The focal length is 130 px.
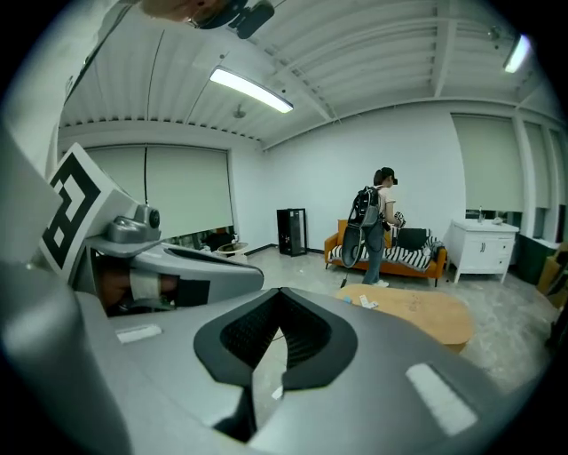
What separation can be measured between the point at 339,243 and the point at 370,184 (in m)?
1.162

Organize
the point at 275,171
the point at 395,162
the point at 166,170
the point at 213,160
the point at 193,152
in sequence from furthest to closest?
1. the point at 275,171
2. the point at 213,160
3. the point at 193,152
4. the point at 166,170
5. the point at 395,162

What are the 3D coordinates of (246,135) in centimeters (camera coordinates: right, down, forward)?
(-84.0, -209.3, 280.8)

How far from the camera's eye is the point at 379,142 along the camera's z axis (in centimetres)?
178.0

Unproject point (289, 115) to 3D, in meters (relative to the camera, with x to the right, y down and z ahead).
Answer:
(0.155, -2.081, 2.191)

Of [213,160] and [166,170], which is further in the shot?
[213,160]

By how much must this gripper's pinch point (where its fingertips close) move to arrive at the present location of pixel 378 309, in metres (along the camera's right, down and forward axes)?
(0.635, 0.505, 0.567)

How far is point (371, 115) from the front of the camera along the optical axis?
5.659 ft

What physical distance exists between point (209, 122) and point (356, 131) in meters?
2.785

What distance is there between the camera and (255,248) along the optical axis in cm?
334.5

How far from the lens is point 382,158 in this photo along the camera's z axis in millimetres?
1819

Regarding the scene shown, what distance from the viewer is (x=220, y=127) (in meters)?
2.326

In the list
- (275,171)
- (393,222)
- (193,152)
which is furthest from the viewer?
(275,171)

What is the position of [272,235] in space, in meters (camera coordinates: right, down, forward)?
(-0.246, 0.337, 3.704)

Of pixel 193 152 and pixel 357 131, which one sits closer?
pixel 357 131

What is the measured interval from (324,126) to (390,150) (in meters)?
1.363

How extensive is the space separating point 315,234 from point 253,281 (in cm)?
290.5

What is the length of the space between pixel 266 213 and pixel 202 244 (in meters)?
1.735

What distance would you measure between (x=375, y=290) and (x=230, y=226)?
9.634ft

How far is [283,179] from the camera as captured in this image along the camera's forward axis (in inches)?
127.36

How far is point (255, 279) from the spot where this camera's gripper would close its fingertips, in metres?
0.017

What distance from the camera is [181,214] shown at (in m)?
2.238

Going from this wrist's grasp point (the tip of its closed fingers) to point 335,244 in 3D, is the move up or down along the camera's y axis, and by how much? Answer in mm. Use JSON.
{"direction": "down", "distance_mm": 310}

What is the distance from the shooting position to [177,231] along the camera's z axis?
86.82 inches

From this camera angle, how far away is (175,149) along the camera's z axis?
1994 mm

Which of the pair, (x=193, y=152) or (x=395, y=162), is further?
(x=193, y=152)

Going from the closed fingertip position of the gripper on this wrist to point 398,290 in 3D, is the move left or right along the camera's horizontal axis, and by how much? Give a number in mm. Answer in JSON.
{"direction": "right", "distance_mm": 909}
